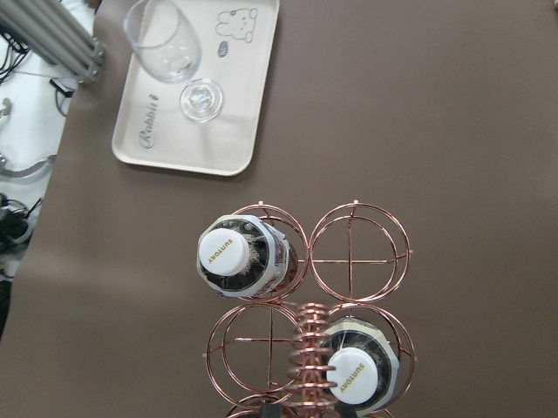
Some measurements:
how far away is the spot at pixel (303,142) from the spot at pixel (545,344)
(Unit: millimetres) Tell me briefly.

~431 mm

distance from camera to the spot at pixel (37,114)? (Unit: millimetres) Tell me briefly.

I'd estimate 848 mm.

How much distance separates the camera from the spot at pixel (274,117)? (Unit: millimetres) Tell me briefly.

The depth is 633 mm.

